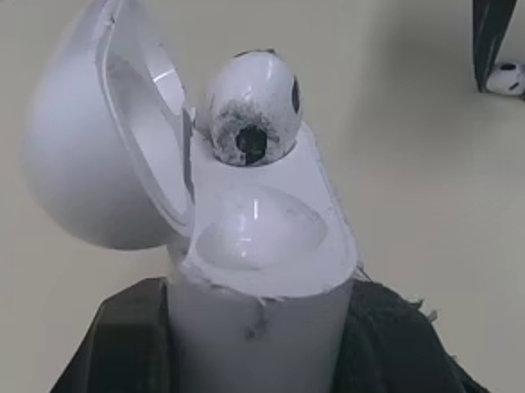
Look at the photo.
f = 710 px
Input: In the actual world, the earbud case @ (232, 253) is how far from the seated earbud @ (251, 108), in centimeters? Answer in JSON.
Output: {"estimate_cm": 1.9}
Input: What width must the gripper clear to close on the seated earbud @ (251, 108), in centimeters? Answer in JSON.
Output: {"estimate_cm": 1.2}
